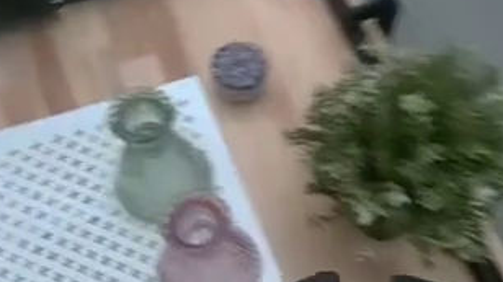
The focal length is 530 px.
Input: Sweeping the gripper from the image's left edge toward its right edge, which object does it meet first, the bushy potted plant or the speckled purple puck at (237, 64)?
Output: the speckled purple puck
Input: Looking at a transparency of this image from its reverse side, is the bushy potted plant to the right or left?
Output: left
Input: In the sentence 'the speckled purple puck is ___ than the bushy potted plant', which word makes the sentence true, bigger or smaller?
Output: smaller
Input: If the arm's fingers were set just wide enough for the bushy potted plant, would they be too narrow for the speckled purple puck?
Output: no
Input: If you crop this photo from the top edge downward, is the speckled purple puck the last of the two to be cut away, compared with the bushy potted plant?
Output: no
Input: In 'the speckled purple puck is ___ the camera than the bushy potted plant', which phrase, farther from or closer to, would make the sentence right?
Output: farther from
